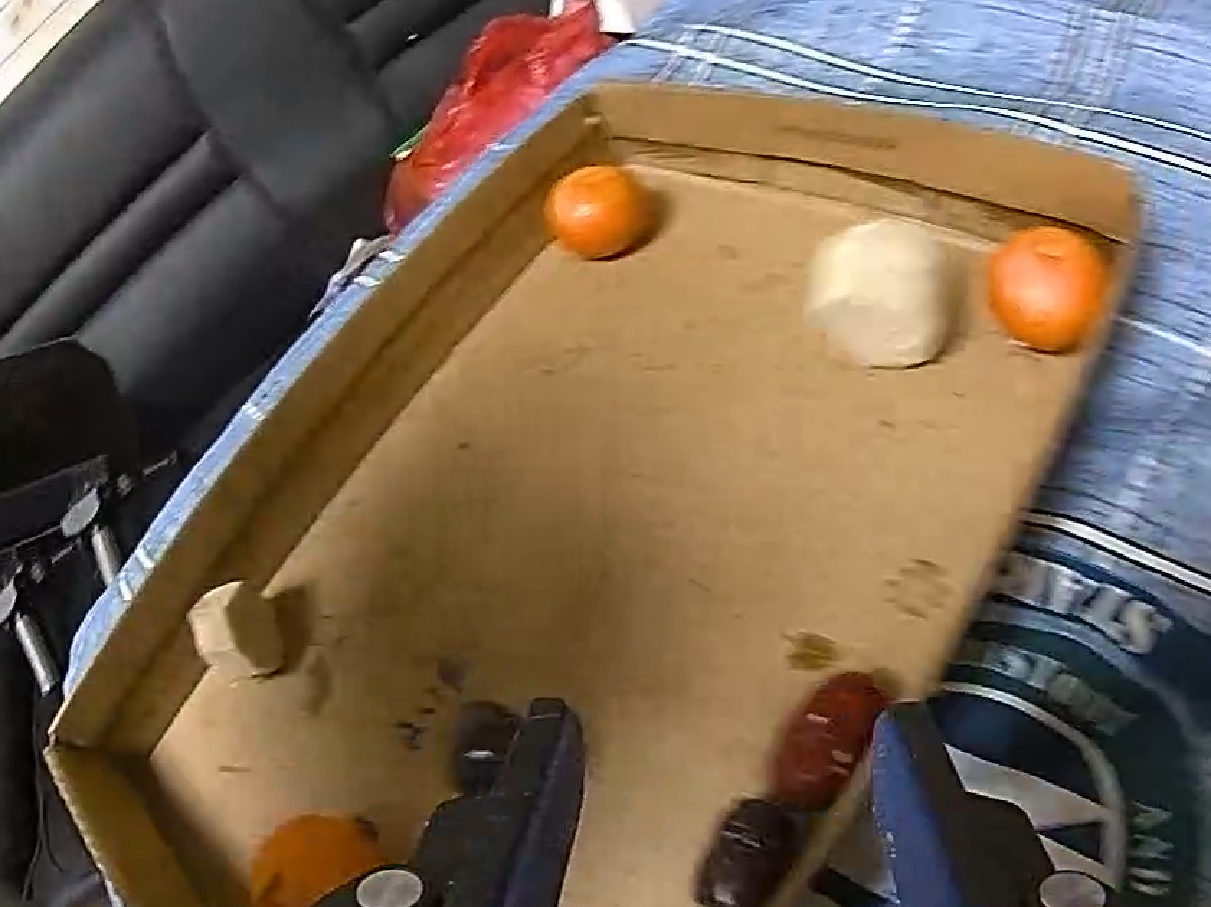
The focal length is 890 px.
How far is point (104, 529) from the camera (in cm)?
79.6
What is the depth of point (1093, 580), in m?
0.191
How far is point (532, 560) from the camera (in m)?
0.236
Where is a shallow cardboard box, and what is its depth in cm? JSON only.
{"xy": [618, 490], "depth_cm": 24.0}
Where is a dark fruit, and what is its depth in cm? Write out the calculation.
Pixel: (818, 749)
Edge pixels: (781, 804), (868, 675)
Apparent size = √((868 - 781)² + (804 - 675)²) = 156 px
Real size ≈ 3.2 cm
Depth = focal length · real size / apparent size = 890 · 3.2 / 156 = 18.3 cm
